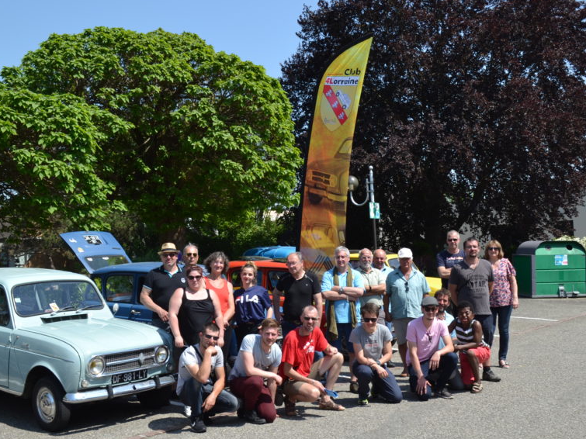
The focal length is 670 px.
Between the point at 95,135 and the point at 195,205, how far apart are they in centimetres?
641

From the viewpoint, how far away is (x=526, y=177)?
25054mm

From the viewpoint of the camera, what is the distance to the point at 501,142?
2442 centimetres

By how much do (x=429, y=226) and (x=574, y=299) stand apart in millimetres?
9709

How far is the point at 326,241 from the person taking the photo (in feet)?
35.1

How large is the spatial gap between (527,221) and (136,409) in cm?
2150

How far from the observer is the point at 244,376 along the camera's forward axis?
23.4ft

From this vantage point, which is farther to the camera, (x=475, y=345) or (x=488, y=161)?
(x=488, y=161)

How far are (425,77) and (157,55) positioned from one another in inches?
390

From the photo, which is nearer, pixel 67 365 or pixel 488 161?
pixel 67 365

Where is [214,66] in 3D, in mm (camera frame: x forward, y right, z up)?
(23599, -2765, 5407)

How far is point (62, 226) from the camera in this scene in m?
36.3

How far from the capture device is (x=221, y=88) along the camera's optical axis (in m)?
23.5

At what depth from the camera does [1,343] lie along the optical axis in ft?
24.2

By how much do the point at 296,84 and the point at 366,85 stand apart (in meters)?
3.38

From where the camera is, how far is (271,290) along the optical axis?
11.4m

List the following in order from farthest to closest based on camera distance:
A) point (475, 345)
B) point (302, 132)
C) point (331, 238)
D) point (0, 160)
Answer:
point (302, 132) → point (0, 160) → point (331, 238) → point (475, 345)

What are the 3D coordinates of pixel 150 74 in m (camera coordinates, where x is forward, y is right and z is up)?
(22.19, -4.71, 4.83)

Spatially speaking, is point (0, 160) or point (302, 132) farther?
point (302, 132)

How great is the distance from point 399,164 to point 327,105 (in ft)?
42.3

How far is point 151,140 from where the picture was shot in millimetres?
24037

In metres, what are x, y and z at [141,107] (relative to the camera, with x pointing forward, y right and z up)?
(22.83, -5.17, 3.83)

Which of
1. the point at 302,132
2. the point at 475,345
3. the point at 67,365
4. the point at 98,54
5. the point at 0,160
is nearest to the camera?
the point at 67,365
